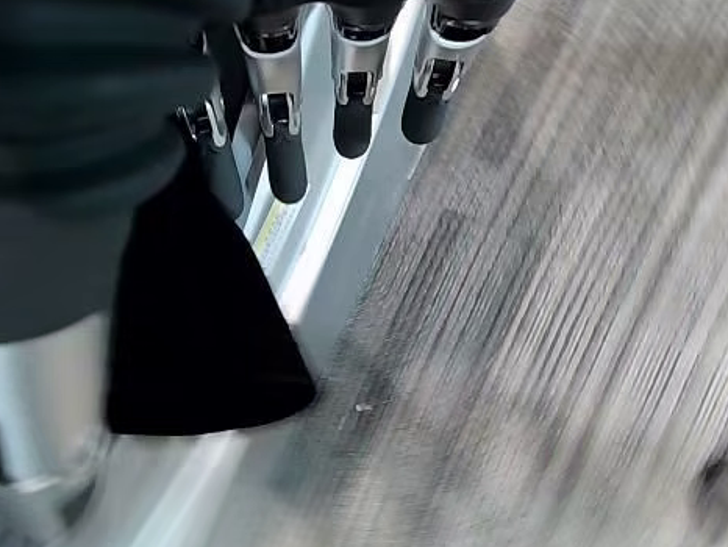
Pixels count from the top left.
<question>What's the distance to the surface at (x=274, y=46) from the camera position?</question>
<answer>14.3 cm.</answer>
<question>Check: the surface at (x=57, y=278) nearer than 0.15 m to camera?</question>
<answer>Yep.</answer>
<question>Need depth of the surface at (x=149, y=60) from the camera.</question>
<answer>4.9 cm.</answer>
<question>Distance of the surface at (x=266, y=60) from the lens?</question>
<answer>15.3 cm.</answer>
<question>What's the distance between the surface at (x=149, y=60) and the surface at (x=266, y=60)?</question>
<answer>11.4 cm.</answer>
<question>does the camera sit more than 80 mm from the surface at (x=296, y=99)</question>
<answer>Yep.</answer>
